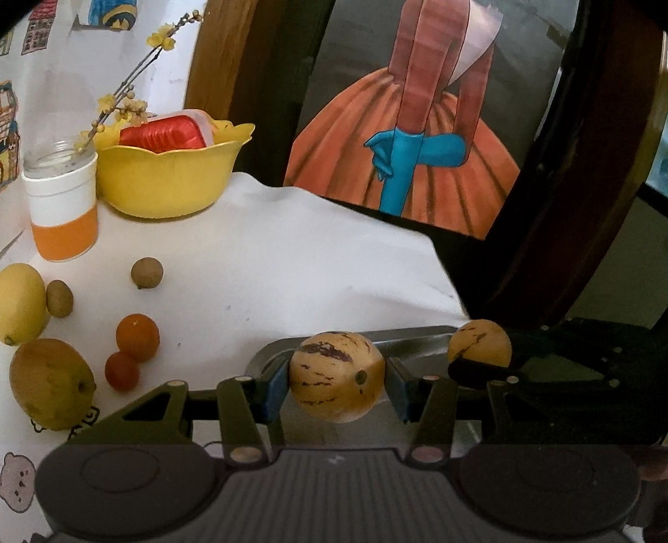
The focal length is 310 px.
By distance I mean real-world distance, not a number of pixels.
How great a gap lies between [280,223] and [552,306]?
2.392ft

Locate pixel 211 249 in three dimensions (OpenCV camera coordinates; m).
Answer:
(-0.130, -0.042, 0.301)

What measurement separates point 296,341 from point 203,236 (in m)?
0.18

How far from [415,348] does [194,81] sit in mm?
476

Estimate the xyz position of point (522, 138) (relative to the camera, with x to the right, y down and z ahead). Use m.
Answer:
(0.500, -0.407, 0.648)

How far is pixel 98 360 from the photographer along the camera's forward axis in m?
0.17

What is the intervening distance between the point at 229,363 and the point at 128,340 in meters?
0.07

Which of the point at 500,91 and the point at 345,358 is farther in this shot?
the point at 500,91

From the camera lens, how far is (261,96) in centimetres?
55.9

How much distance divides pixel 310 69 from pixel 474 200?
0.53 metres

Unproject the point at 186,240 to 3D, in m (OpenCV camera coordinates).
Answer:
(-0.161, -0.053, 0.301)

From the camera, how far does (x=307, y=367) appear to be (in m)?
0.14

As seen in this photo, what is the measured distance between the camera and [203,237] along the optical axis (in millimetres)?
315

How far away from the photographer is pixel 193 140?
0.879ft

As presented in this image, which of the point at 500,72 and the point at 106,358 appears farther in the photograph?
the point at 500,72

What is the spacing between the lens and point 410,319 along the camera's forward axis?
11.78 inches

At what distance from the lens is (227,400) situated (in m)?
0.09

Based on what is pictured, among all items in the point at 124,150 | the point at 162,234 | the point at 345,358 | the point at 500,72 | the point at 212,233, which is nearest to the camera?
the point at 345,358

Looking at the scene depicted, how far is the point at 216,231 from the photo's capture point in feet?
1.08

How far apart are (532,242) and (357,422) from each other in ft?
2.88

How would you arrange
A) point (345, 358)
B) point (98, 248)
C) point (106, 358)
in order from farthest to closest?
point (98, 248) > point (106, 358) > point (345, 358)

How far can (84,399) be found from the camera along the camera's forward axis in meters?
0.12
